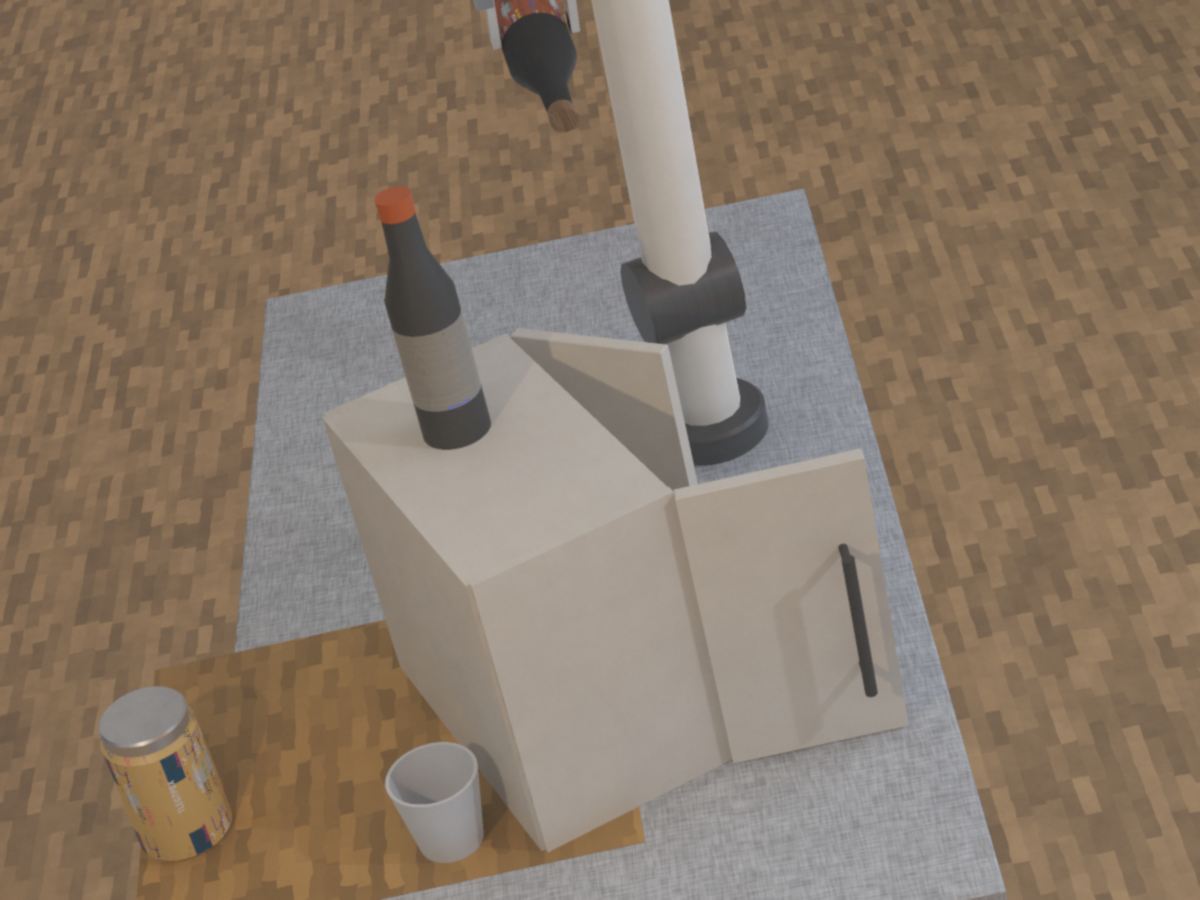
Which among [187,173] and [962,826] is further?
[187,173]

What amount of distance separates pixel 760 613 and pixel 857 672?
11.0cm

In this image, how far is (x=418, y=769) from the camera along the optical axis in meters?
2.126

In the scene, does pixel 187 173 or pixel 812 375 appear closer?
pixel 812 375

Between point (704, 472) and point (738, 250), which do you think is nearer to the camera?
point (704, 472)

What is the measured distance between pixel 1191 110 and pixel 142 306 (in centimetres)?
205.1

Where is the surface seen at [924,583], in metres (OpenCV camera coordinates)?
(0.482, 0.198, 3.683)

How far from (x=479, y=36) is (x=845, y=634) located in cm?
370.9

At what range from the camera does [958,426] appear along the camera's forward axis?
3.993 m

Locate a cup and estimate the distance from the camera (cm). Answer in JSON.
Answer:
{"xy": [439, 799], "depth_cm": 214.3}

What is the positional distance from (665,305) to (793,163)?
2.457 meters

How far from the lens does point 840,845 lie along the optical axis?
2.037 meters

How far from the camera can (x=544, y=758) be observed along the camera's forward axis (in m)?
2.049

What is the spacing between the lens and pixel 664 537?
2.003m

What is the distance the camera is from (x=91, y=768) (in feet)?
12.173

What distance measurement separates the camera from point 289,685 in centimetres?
235.4

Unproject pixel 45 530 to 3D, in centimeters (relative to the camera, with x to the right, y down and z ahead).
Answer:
(-95.4, 13.8, 426.9)

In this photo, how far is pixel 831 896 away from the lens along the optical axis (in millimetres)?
1992
